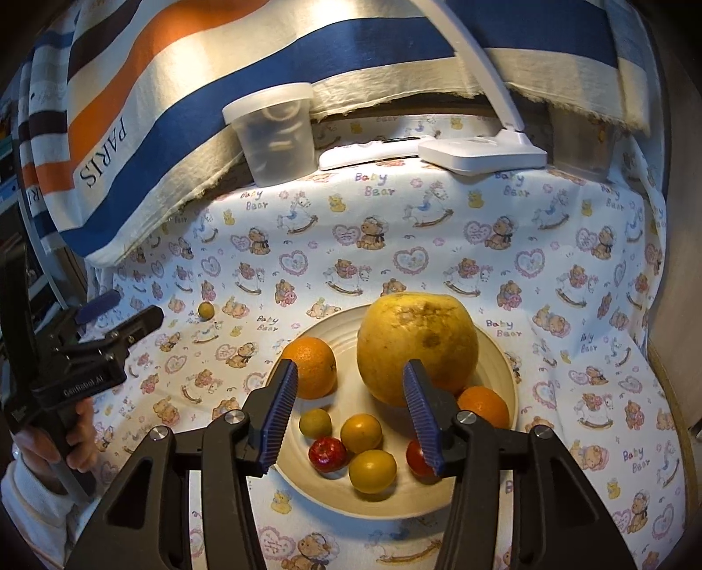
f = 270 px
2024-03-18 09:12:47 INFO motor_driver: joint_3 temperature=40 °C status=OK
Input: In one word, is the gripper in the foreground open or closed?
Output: Open
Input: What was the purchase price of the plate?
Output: The photo does not show what the plate cost, so I cannot tell.
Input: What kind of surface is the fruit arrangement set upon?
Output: It is set upon a surface covered with a white cloth printed with a colourful childish pattern.
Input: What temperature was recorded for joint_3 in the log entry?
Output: 40 °C
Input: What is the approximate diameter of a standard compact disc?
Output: About 12 centimetres
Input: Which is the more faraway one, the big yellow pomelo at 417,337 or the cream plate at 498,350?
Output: the cream plate
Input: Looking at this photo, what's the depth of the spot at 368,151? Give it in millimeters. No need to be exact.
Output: 263 mm
